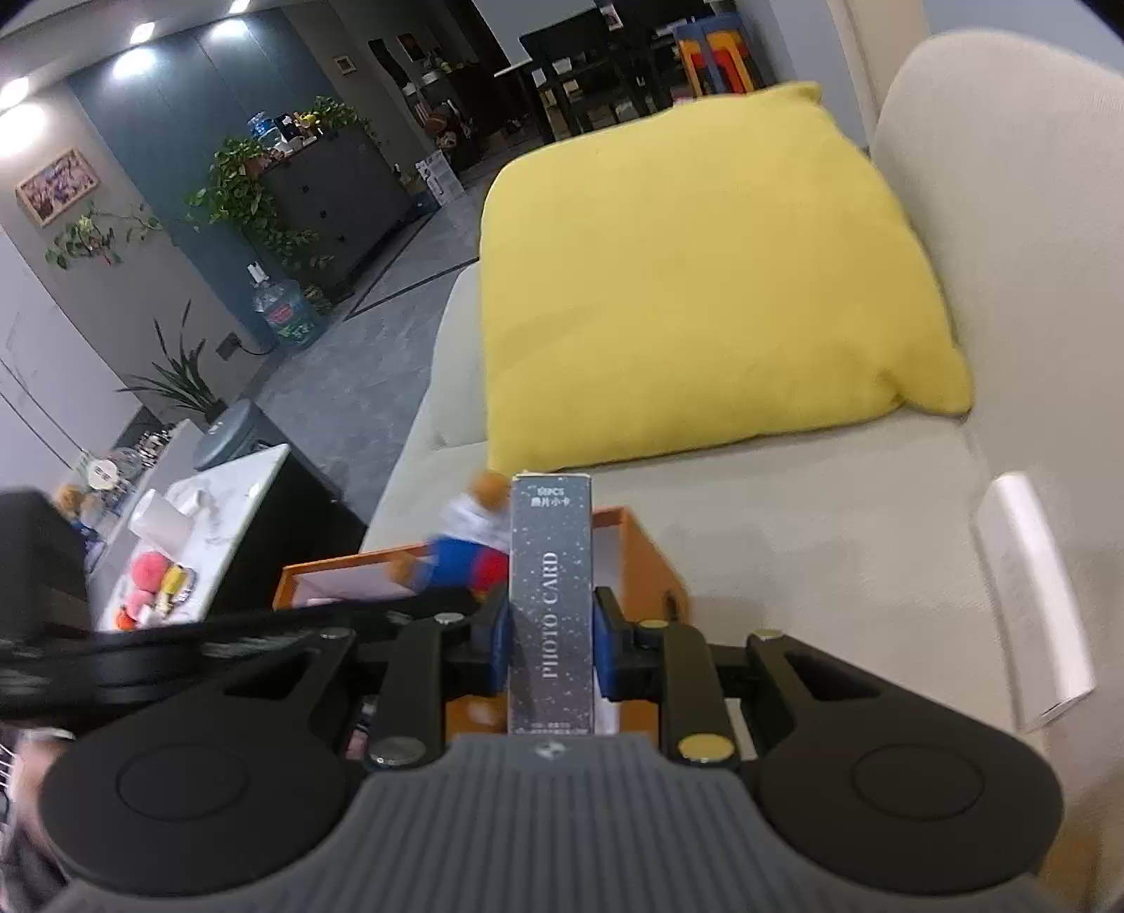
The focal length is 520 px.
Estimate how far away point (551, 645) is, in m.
0.115
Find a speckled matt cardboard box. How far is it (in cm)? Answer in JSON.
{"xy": [552, 540], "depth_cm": 12.5}
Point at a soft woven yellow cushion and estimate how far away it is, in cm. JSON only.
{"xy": [704, 274], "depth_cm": 36.0}
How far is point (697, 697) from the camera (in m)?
0.068
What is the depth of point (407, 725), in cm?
6.0
